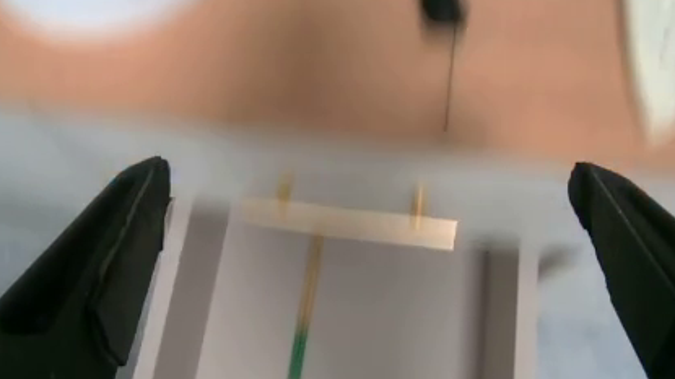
[request] How far from the camera would you say point (672, 104) is?
[reply] 9.4 in
[request] Taking depth into account, what's the distance between point (672, 104) and point (561, 176)?
[reply] 2.3 in
[request] Quick one: depth of point (301, 347)?
[reply] 23.3 in
[request] Of the two, point (236, 303) and point (561, 176), which is closest to the camera?
[reply] point (561, 176)
[request] Please tell me the depth of point (670, 91) as seen from the camera.
[reply] 9.5 in
